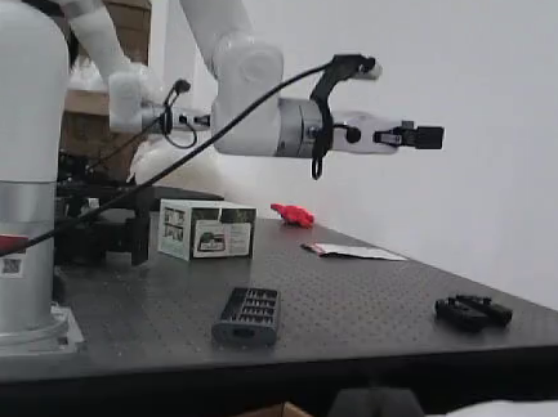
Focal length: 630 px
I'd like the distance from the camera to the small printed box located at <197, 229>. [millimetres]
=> Roughly 1072 millimetres.
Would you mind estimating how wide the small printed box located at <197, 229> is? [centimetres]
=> Roughly 9.5 centimetres.
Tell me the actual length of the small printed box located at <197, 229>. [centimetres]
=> Roughly 16.1 centimetres.
